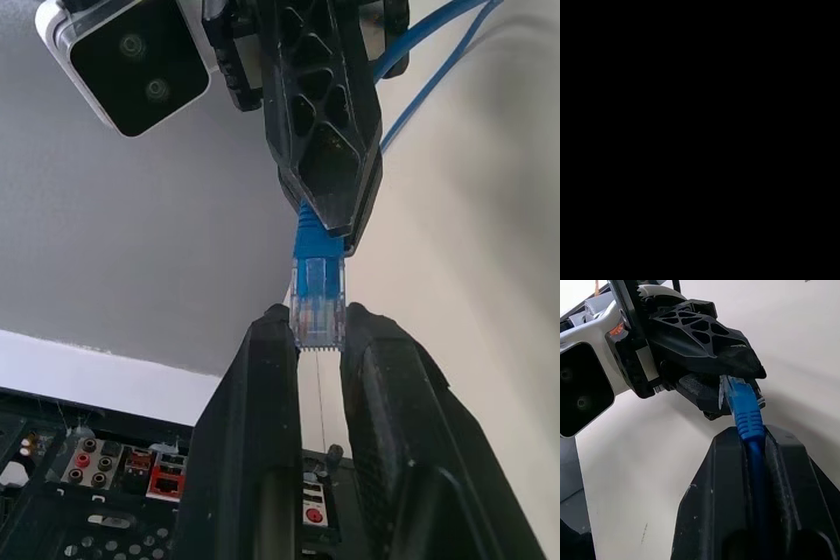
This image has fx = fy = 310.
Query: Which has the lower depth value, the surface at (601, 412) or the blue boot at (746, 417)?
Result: blue boot at (746, 417)
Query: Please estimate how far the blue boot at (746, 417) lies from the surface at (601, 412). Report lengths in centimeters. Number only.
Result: 11.9
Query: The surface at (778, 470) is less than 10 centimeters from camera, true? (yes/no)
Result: yes
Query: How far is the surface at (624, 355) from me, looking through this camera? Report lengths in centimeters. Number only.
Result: 16.7
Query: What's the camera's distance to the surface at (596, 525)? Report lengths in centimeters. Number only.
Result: 26.7
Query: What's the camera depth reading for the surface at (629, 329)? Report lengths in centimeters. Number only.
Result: 16.7
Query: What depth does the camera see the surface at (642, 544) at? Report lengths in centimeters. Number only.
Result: 22.7
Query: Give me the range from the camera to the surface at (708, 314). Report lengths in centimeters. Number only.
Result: 18.1
